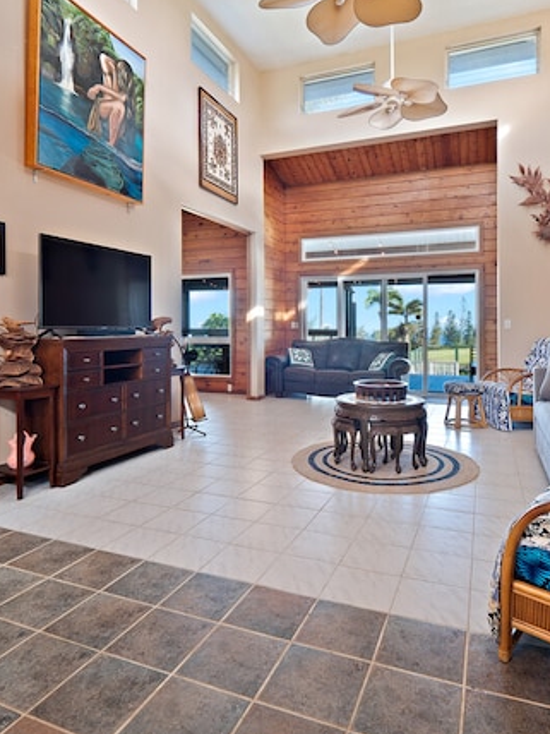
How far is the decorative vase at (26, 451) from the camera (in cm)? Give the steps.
Endpoints: (26, 431), (26, 468)
Real size ≈ 26.4 cm
Apparent size = 468 − 431 = 37 px
Focal length ≈ 470 px
Distance = focal length × real size / apparent size = 470 × 26.4 / 37 = 335.4 cm
